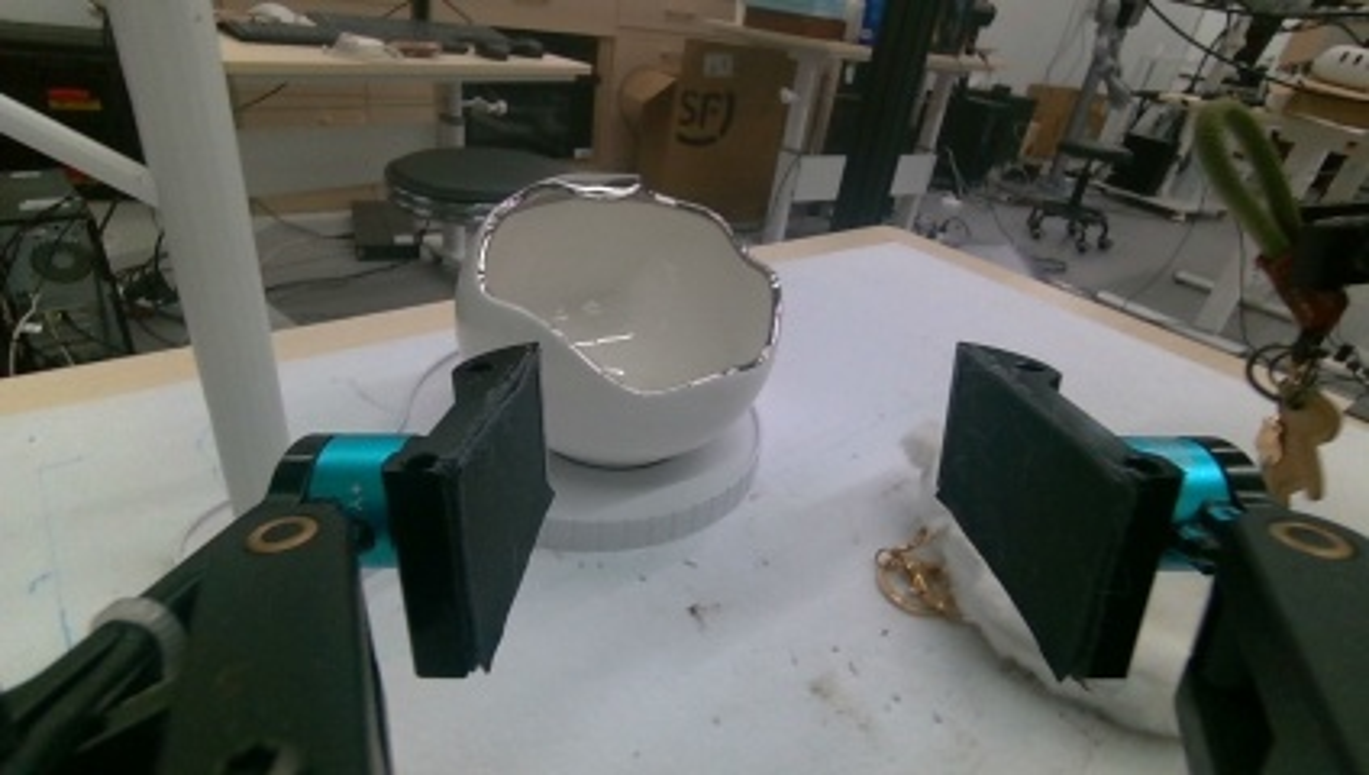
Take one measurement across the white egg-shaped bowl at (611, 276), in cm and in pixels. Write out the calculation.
Real size ≈ 12.8 cm
Edges: (505, 203), (726, 424)
Size in the image = sqrt((726 - 505)^2 + (424 - 203)^2) = 313 px
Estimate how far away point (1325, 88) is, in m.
1.911
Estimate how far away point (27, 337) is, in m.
1.267
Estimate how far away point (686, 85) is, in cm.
254.3
